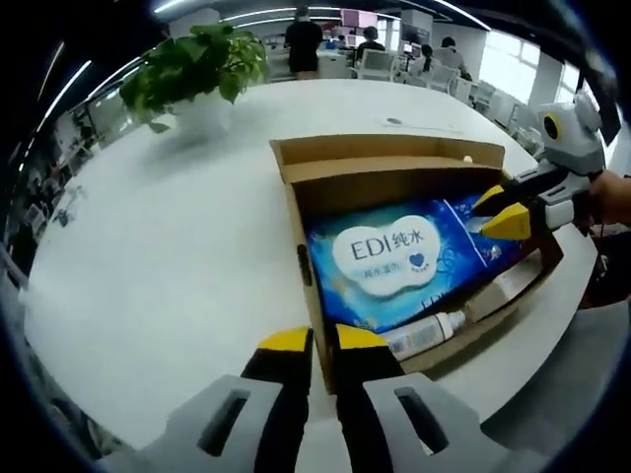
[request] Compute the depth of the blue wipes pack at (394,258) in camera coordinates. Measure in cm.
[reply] About 18.4cm.
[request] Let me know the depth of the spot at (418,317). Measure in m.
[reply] About 0.162m.
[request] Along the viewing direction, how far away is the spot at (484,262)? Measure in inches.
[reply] About 6.8in.
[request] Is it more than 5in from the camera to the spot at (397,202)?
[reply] Yes.
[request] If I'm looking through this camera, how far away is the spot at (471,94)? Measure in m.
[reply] About 2.706m.
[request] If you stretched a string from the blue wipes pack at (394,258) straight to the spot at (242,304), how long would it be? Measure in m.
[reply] About 0.157m.
